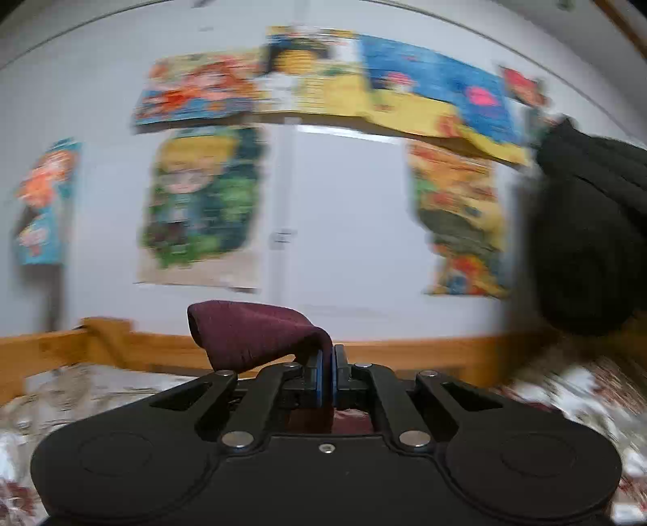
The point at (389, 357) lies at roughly 53 cm from the camera.
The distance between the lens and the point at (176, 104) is 56 cm.
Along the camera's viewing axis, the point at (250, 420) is 7 cm out.
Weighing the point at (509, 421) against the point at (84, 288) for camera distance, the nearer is the point at (509, 421).
